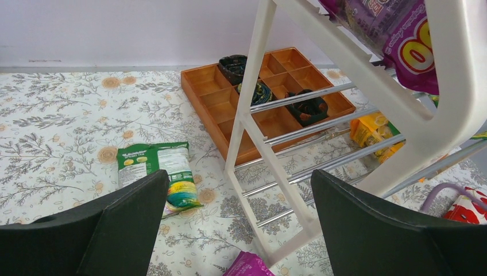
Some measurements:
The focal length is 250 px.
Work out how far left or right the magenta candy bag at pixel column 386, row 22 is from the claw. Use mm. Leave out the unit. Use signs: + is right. 83
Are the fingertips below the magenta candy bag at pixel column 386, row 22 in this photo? yes
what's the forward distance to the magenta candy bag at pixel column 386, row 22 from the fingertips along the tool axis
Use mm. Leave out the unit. 61
